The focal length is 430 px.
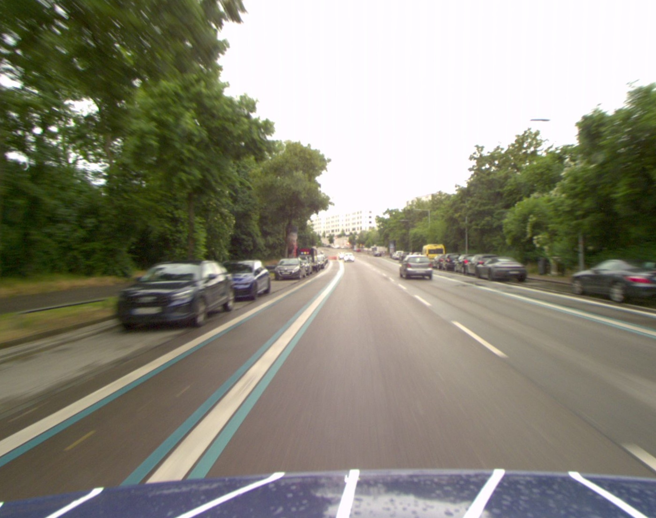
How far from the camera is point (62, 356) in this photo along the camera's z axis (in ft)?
26.6

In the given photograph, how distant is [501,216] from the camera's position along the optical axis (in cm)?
3512

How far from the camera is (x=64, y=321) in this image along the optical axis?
1022 cm

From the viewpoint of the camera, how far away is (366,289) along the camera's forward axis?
18606 millimetres

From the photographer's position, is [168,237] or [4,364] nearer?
[4,364]

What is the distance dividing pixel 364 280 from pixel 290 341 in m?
17.0

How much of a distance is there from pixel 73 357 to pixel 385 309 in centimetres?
759

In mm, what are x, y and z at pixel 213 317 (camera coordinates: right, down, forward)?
(-3099, 1611, 12041)

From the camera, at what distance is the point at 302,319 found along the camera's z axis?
11009 mm

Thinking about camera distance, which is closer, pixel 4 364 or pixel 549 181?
pixel 4 364

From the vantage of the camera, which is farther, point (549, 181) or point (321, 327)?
point (549, 181)

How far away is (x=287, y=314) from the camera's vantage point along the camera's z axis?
1219 cm

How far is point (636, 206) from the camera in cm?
1731

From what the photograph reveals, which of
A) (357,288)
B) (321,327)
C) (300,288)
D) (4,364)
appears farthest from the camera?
(300,288)

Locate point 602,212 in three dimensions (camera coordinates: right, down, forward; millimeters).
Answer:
(14099, -2372, 20958)

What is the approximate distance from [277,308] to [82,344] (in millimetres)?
5578

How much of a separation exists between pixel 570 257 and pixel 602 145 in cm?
651

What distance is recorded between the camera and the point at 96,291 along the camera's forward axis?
18.7 meters

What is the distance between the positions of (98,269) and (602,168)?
78.7 ft

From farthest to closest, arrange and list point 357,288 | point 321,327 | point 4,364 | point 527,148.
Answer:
point 527,148 > point 357,288 > point 321,327 > point 4,364

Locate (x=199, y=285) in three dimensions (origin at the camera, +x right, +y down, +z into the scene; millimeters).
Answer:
(-2985, 612, 10353)

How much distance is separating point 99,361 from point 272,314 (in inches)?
205

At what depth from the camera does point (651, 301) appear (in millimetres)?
11335
